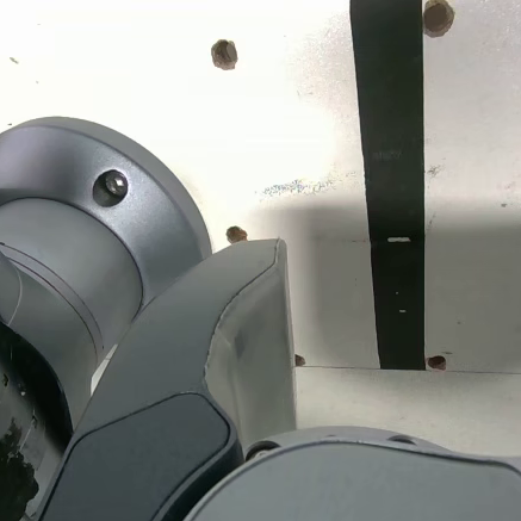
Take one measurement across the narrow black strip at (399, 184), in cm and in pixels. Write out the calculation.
Physical size ≈ 2.0 cm
Endpoints: (365, 185), (423, 184)
Size in the image = √((423 − 365)² + (185 − 184)²) = 58 px
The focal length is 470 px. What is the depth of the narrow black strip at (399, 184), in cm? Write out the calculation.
Distance from the camera = focal length × physical size ÷ size in the image = 470 × 2.0 ÷ 58 = 16.2 cm
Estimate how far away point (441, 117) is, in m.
0.146
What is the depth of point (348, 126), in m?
0.153
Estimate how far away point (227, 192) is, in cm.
17.7
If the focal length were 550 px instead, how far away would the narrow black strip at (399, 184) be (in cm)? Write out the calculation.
Distance from the camera = focal length × physical size ÷ size in the image = 550 × 2.0 ÷ 58 = 19.0 cm
